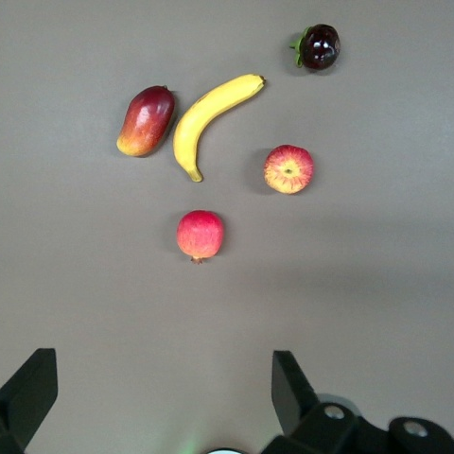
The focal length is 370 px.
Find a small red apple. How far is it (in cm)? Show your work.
Position in the image: (288, 165)
Edges: (264, 169), (312, 169)
Size in the image = 312 - 264 = 48 px
True size ~ 7.0 cm
Depth = focal length * true size / size in the image = 370 * 7.0 / 48 = 54.0 cm
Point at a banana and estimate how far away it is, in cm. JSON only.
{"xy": [234, 92], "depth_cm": 55.8}
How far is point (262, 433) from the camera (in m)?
0.689
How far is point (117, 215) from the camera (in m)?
0.654
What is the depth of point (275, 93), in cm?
58.5
